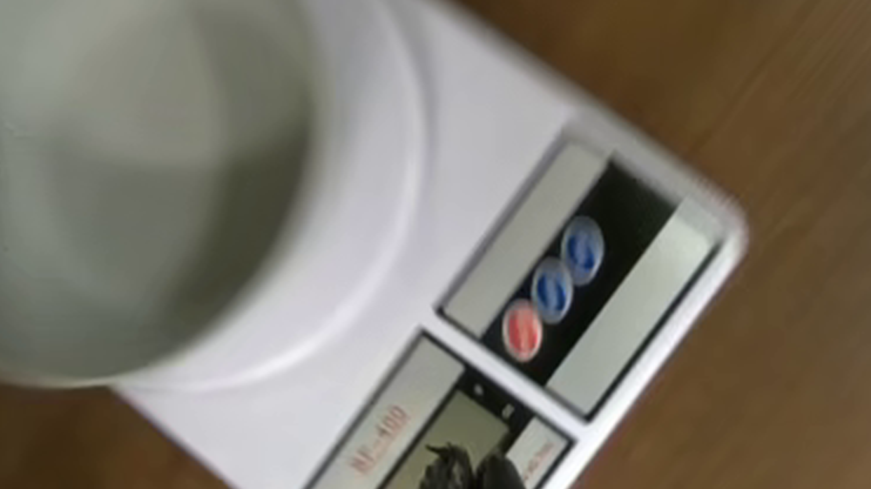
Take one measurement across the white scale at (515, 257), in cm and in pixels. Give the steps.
Actual size ≈ 15.2 cm
Edges: (213, 470), (511, 47)
Size in pixels = √((511 - 213)² + (470 - 47)²) = 517 px
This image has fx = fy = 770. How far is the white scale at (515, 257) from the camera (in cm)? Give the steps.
Depth = focal length · actual size / size in pixels = 770 · 15.2 / 517 = 22.6 cm
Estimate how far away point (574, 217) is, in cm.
21.8
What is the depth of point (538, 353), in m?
0.220
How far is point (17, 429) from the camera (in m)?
0.261
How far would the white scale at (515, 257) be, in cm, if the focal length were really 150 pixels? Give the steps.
Depth = focal length · actual size / size in pixels = 150 · 15.2 / 517 = 4.4 cm
